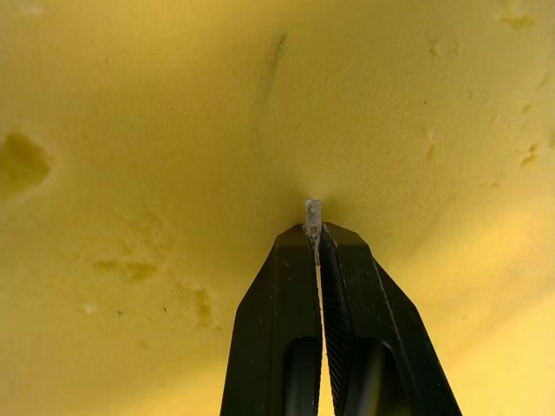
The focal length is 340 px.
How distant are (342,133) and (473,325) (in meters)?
0.103

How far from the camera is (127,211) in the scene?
0.259 feet

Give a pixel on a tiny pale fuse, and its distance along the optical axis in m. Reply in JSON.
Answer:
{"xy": [312, 212], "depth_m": 0.096}

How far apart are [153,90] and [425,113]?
0.082m

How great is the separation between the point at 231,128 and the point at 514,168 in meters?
0.113

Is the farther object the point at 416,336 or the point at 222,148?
the point at 222,148

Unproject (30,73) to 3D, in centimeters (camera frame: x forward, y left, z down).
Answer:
(6.6, 4.8, -2.5)

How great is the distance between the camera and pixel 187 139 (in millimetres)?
81

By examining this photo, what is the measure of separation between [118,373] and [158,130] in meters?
0.062

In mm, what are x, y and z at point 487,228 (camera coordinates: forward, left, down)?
(130, -83, 11)

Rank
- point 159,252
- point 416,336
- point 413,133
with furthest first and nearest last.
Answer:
point 413,133
point 159,252
point 416,336

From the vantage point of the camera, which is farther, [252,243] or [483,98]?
[483,98]

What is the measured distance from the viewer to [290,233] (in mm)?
92

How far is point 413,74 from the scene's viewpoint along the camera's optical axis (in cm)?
10.2

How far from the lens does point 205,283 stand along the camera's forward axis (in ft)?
0.295

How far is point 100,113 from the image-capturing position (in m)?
0.073

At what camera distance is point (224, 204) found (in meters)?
0.087

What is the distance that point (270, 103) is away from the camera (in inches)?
3.37
